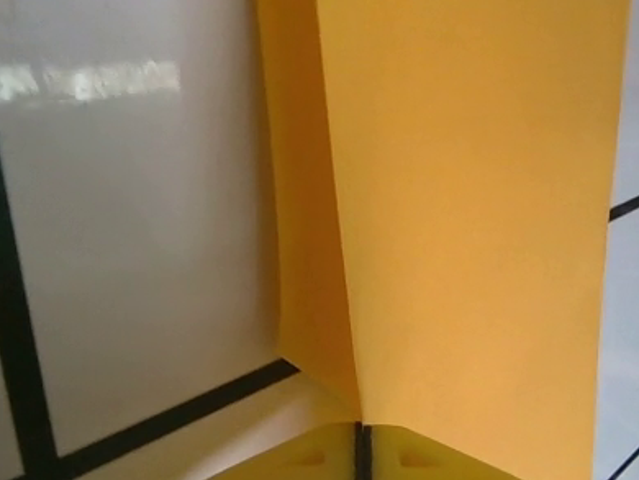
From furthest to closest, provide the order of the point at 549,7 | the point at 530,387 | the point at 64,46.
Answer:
the point at 530,387 → the point at 549,7 → the point at 64,46

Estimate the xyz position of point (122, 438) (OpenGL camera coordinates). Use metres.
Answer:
(-0.026, -0.026, -0.087)

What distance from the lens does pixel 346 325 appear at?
0.330 feet

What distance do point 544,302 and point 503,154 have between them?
0.138 feet

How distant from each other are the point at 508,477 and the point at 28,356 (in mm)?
57

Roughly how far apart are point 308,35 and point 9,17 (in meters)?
0.038

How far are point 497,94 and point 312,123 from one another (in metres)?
0.044

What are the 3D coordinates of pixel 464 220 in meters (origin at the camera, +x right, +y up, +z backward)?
(0.027, 0.004, -0.118)

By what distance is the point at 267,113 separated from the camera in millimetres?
90

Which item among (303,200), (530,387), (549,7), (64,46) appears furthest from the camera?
(530,387)

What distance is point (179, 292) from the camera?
0.287ft

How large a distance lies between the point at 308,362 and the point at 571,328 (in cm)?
8.5

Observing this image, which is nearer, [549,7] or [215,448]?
[215,448]

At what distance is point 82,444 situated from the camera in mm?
84

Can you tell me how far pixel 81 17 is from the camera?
7.1 cm

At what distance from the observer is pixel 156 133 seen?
0.261ft

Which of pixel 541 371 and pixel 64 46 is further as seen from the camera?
pixel 541 371

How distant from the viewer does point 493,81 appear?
116mm

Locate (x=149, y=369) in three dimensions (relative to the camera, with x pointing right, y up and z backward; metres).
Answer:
(-0.022, -0.017, -0.087)

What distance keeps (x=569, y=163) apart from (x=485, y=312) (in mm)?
40

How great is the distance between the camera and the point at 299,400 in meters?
0.107

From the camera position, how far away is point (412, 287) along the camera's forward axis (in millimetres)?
111

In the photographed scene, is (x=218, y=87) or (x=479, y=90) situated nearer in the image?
(x=218, y=87)
